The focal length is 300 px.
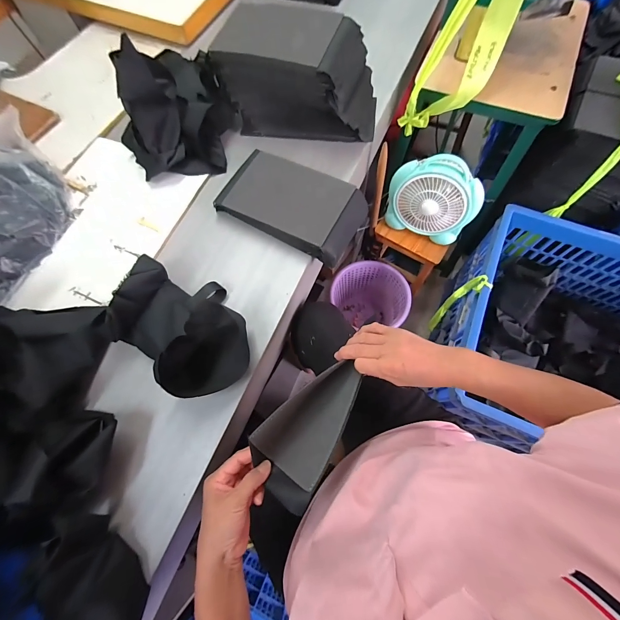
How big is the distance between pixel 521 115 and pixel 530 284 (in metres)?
0.526

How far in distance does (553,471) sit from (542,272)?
1031 millimetres

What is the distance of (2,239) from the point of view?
54.1 centimetres

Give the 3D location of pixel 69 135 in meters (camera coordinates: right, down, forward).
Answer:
(-0.581, -0.421, 0.726)

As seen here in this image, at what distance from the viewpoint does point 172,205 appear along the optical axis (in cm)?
63.7

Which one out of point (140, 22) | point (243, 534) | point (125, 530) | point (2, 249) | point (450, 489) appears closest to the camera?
point (450, 489)

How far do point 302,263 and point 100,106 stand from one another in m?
0.700

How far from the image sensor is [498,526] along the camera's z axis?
21.3 centimetres

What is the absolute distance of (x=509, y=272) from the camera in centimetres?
104.4

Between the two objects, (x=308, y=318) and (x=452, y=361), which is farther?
(x=308, y=318)

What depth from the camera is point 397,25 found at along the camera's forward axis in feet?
2.747

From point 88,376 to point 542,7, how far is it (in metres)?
1.226

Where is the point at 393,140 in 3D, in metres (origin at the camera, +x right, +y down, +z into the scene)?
(0.244, -0.497, 0.883)

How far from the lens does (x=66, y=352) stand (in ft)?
1.612

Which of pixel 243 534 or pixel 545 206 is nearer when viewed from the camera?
pixel 243 534

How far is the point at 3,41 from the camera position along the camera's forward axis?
1.102 m

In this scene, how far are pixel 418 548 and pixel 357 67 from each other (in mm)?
751

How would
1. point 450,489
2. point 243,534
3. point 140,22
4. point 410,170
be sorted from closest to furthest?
point 450,489, point 243,534, point 410,170, point 140,22

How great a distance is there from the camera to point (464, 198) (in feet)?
2.495

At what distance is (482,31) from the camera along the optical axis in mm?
620

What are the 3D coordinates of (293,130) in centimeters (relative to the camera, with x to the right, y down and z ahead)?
(-3.7, -39.6, 66.2)

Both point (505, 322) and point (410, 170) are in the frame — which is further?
point (505, 322)

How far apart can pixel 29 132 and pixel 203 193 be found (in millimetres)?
464
